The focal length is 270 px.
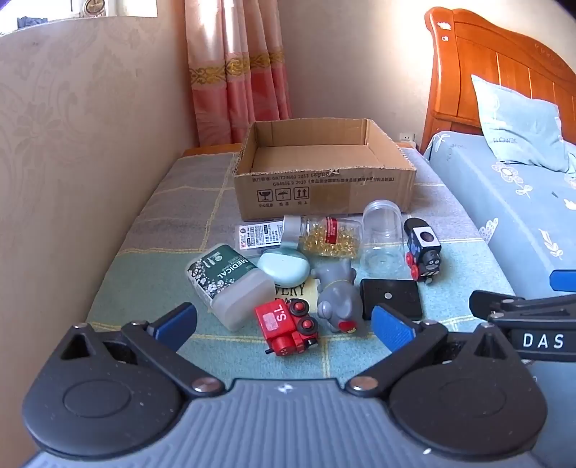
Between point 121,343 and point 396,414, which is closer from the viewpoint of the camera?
point 396,414

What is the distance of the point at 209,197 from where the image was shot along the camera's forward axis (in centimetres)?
43.7

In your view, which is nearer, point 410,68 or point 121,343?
point 121,343

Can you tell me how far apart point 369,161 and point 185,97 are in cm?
49.2

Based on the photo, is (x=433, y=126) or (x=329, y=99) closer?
(x=433, y=126)

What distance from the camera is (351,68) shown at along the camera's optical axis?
3.289ft

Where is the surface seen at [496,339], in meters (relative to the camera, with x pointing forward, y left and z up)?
(0.067, -0.073, -0.034)

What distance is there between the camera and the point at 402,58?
0.94 metres

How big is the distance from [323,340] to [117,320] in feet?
0.78

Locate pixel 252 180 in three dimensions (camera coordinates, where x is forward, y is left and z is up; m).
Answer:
(0.335, 0.042, 0.079)

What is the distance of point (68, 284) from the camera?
0.827 feet

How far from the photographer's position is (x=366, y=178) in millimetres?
338

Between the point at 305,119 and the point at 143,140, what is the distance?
0.33m

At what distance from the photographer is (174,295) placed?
296 millimetres

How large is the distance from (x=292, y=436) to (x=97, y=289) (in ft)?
1.24

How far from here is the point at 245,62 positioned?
582mm

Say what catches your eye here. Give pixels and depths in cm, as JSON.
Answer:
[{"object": "table", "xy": [151, 274], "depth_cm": 32.0}, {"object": "red train", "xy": [286, 329], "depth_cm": 23.0}]

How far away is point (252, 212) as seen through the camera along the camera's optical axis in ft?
1.22
